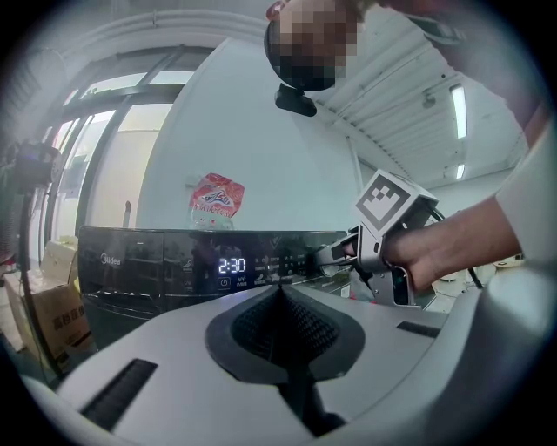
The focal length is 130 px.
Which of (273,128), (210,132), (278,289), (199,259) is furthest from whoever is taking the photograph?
(273,128)

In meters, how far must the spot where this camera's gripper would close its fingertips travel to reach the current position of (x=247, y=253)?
0.114

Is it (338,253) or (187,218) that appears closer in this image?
(338,253)

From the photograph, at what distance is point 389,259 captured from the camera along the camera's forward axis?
0.123 metres

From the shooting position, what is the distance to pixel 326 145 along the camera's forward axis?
1.578 metres

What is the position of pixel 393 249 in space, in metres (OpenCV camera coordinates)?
(0.133, 0.030, 0.121)

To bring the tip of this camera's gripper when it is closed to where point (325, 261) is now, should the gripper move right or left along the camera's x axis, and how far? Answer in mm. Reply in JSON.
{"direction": "right", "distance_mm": 76}

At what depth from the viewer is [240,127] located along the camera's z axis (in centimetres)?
107.3

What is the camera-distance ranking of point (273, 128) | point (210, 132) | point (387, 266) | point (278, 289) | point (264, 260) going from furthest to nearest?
point (273, 128) > point (210, 132) > point (264, 260) > point (387, 266) > point (278, 289)

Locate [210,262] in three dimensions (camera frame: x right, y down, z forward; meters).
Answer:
(-0.103, 0.060, 0.182)

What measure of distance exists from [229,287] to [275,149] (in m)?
1.325

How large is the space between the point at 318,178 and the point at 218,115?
4.015 feet

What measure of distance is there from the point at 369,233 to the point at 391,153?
157.82 inches

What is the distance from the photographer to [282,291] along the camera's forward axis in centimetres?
10.2

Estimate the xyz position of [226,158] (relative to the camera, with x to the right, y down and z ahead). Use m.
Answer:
(-0.431, -0.538, 0.993)

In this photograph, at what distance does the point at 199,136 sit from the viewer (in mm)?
903

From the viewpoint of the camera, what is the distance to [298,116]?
4.702 feet

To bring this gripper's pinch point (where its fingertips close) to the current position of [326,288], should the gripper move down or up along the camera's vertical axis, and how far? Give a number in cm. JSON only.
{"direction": "down", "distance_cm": 9.7}

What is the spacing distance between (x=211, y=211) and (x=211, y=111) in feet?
4.012

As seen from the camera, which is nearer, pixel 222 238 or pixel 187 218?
pixel 222 238

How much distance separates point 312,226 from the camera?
4.245 ft

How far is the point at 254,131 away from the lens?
1132 millimetres

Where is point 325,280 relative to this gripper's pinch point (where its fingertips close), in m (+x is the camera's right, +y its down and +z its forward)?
(0.097, 0.077, 0.162)

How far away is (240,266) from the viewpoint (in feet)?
0.654

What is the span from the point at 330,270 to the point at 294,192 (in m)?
1.069

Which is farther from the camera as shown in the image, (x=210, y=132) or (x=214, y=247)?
(x=210, y=132)

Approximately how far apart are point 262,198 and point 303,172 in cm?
55.9
